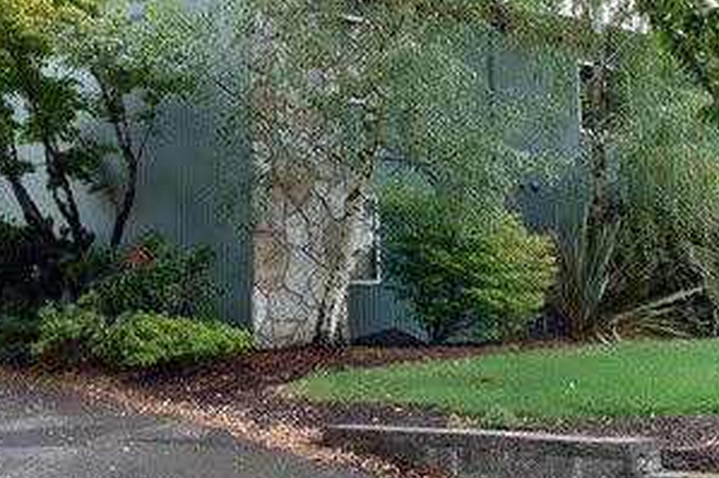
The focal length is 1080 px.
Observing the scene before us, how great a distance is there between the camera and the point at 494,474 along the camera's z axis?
661 centimetres

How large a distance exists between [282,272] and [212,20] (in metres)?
3.10

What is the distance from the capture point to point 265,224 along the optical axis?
12.6 meters

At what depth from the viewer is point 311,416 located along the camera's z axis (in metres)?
8.80

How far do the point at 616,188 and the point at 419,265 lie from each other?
3.88 meters

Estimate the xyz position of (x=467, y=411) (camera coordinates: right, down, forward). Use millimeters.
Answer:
(783, 1252, 7986)

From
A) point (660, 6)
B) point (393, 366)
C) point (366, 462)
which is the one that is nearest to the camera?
point (660, 6)

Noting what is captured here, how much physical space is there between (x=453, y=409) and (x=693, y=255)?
8415 mm

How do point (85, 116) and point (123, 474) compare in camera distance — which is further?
point (85, 116)

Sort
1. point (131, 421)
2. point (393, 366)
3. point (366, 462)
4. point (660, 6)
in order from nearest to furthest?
point (660, 6) → point (366, 462) → point (131, 421) → point (393, 366)

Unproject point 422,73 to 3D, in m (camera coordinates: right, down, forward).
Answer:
(0.65, -1.74, 11.23)

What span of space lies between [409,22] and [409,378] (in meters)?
3.93

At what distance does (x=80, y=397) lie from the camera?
10171 millimetres

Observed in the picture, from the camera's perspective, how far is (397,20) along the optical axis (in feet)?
38.1

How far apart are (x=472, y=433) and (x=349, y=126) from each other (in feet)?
18.7

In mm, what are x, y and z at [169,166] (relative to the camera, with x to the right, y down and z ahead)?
(-2504, -952, 14100)

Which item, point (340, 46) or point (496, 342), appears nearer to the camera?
point (340, 46)

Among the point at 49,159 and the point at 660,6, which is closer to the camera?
the point at 660,6

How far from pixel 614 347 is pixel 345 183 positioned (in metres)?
3.80

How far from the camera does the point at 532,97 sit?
12.7m

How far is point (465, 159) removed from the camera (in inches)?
457

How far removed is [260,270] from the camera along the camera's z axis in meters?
12.7

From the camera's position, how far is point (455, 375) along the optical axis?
32.4 ft
